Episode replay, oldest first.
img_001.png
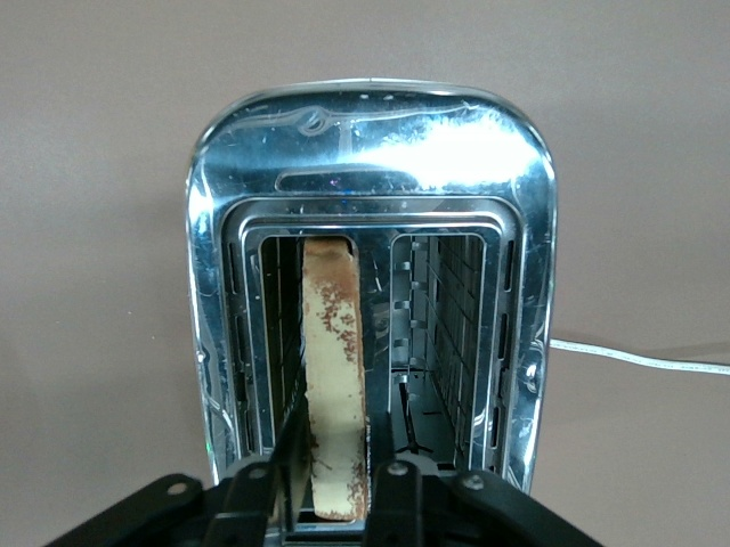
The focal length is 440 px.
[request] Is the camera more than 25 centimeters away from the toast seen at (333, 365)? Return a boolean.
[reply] False
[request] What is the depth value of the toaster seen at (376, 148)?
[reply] 16.3 centimeters
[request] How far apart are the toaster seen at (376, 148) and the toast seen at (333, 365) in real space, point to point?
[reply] 8.0 centimeters
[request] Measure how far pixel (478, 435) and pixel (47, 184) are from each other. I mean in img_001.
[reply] 36.1 centimeters
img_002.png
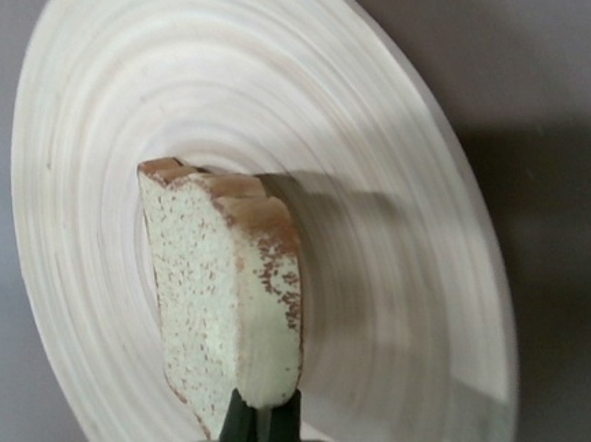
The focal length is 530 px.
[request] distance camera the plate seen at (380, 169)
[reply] 16.6 centimeters
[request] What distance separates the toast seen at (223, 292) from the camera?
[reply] 15.3 centimeters
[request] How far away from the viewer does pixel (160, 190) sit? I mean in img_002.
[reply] 19.6 centimeters
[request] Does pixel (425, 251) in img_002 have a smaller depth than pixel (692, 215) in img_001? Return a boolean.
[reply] True
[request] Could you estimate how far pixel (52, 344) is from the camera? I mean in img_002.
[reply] 32.6 centimeters
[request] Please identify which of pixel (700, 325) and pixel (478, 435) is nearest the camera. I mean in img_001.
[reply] Pixel (478, 435)
